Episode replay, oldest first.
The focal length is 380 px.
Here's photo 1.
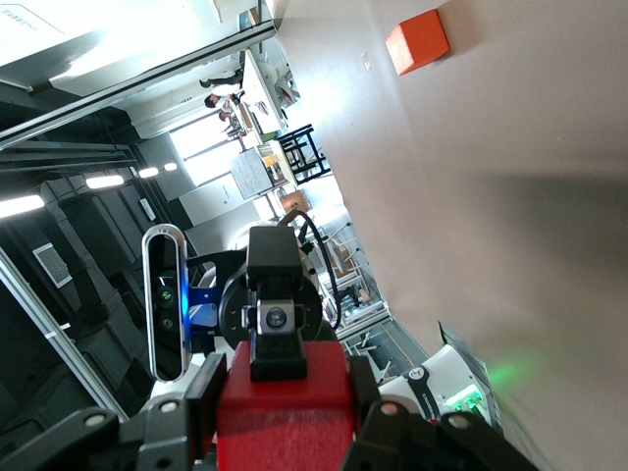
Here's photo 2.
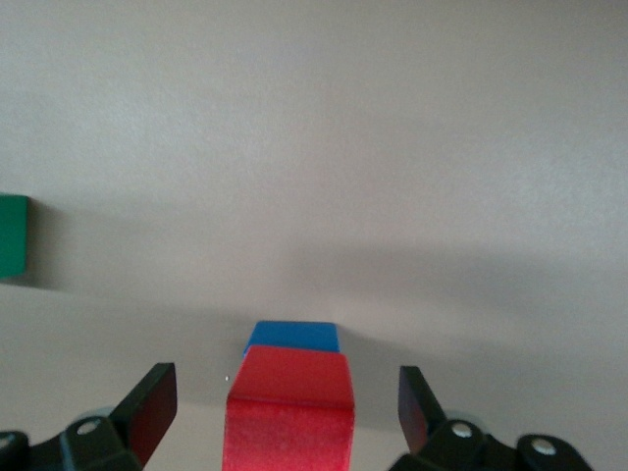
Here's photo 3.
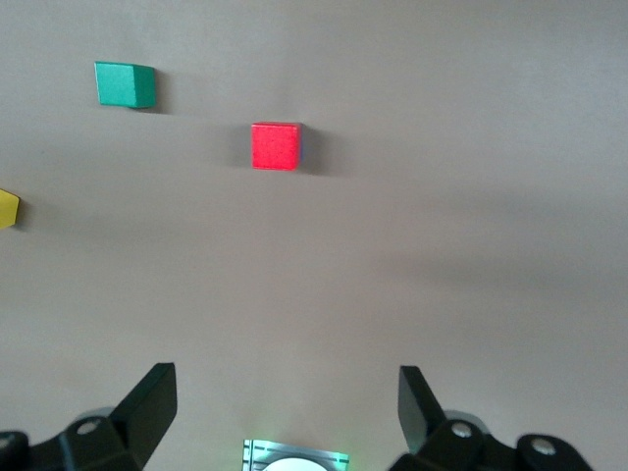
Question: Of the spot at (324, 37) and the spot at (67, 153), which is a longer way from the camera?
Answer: spot at (67, 153)

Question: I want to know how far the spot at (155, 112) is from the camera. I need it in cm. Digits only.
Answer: 51.2

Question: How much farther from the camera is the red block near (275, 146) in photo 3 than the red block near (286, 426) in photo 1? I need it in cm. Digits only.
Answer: 31.0

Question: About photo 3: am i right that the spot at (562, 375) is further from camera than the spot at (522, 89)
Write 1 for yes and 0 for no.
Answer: 1

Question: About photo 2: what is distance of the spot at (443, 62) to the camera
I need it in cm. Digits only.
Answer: 21.9

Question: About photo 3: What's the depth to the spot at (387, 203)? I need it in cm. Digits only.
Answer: 53.1

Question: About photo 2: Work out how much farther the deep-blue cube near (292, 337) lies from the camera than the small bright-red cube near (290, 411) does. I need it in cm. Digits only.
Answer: 6.9

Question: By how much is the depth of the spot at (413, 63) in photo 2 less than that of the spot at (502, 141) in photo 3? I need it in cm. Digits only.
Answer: 27.2

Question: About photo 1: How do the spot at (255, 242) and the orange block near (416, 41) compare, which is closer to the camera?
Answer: spot at (255, 242)

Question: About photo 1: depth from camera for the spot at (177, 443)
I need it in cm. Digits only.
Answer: 9.1

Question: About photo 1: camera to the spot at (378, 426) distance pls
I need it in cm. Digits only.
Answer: 10.6

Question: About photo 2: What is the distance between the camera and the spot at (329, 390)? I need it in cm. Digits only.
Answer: 15.8

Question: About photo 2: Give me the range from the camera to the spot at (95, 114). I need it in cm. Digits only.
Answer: 22.5

